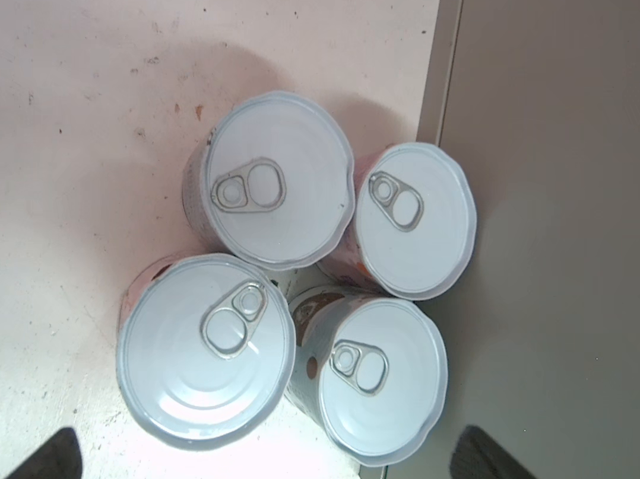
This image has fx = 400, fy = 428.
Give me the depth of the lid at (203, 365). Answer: 0.164 m
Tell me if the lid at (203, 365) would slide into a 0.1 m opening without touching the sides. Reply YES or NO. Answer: YES
